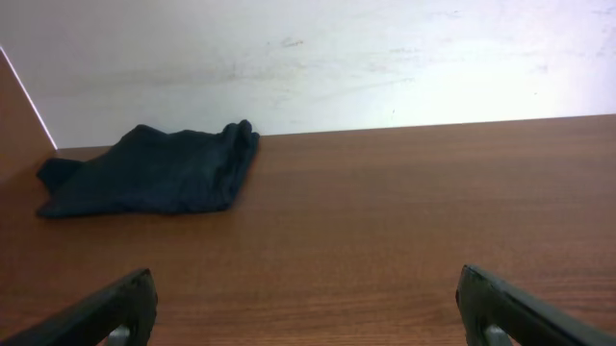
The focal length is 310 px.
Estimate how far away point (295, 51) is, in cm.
55.4
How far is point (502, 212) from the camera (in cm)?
37.8
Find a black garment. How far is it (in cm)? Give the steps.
Location: (164, 173)
Edge pixels: (38, 175), (248, 165)
Span in pixels = √((248 − 38)² + (175 − 165)²) = 210 px
Real span ≈ 32.2 cm
Depth = focal length × real span ÷ span in pixels = 310 × 32.2 ÷ 210 = 47.5 cm
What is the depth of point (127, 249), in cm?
37.8
